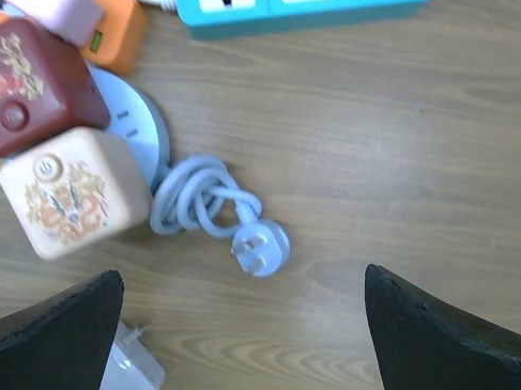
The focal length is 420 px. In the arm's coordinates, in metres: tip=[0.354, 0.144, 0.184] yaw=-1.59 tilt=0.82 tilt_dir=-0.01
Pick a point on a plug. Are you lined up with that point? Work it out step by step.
Plug: at (260, 247)
Going straight down, the gripper lands at: (251, 241)
Error right in the picture ≈ 0.005 m
Error up in the picture ≈ -0.004 m
Picture right, in the arm's axes = (cos(yaw), sin(yaw)) = (cos(-1.59), sin(-1.59)) = (-0.019, -1.000)
Picture up, in the arm's axes = (-sin(yaw), cos(yaw)) = (1.000, -0.019)
Move = error right · picture right + error up · picture up = 0.005 · (-0.019, -1.000) + (-0.004) · (1.000, -0.019) = (-0.004, -0.005) m
New position = tip + move = (0.354, 0.144) + (-0.004, -0.005) = (0.350, 0.139) m
Length of the move = √((-0.004)² + (-0.005)²) = 0.006 m
Lined up (within 0.02 m)? 0.006 < 0.02, so yes
